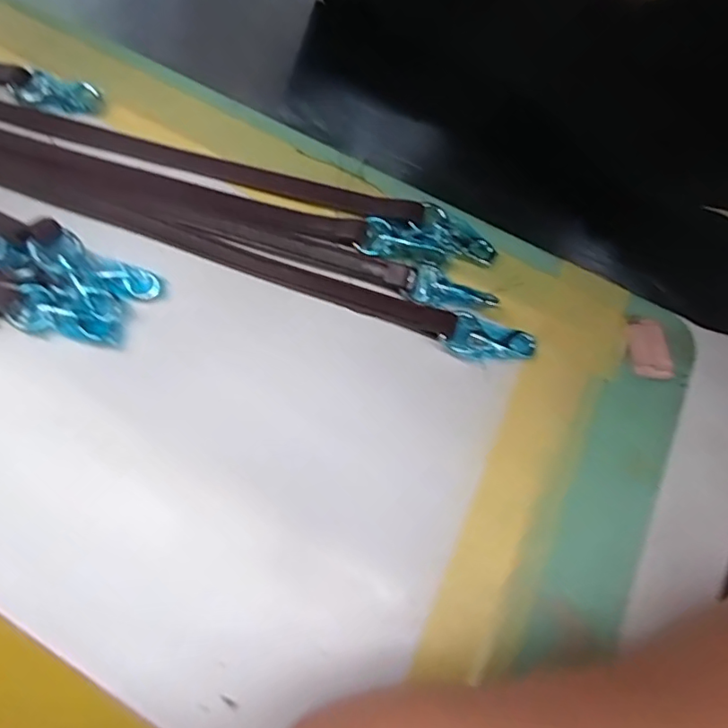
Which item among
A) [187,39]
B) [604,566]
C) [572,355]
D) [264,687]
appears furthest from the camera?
[187,39]

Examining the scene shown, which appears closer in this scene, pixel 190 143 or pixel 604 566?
pixel 604 566

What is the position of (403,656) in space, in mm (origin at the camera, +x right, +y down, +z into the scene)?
(16, 120, 234)

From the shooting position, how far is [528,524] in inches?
10.41

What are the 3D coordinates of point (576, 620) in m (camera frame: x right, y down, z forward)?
(0.092, 0.111, 0.247)

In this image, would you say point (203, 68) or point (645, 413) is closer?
point (645, 413)

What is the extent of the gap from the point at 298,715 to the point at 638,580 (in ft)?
0.525

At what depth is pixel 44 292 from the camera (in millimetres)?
256

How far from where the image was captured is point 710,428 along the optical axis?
0.287 m

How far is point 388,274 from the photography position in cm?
28.2

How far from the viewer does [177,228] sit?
0.281 metres

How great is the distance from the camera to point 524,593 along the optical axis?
0.253 meters

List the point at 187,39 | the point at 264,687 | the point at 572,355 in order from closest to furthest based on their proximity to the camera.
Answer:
the point at 264,687
the point at 572,355
the point at 187,39

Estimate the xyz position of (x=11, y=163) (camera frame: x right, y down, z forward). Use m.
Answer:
(-0.191, -0.109, 0.282)

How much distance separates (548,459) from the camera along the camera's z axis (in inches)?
10.77

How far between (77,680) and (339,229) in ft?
0.778

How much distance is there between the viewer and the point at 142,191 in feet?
0.932

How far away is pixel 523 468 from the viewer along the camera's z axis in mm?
272

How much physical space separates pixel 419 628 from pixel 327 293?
0.161 metres

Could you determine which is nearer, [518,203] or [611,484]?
[611,484]

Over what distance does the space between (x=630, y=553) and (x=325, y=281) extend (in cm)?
19.6

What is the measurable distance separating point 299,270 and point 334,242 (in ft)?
0.079

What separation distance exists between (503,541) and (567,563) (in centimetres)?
3.0
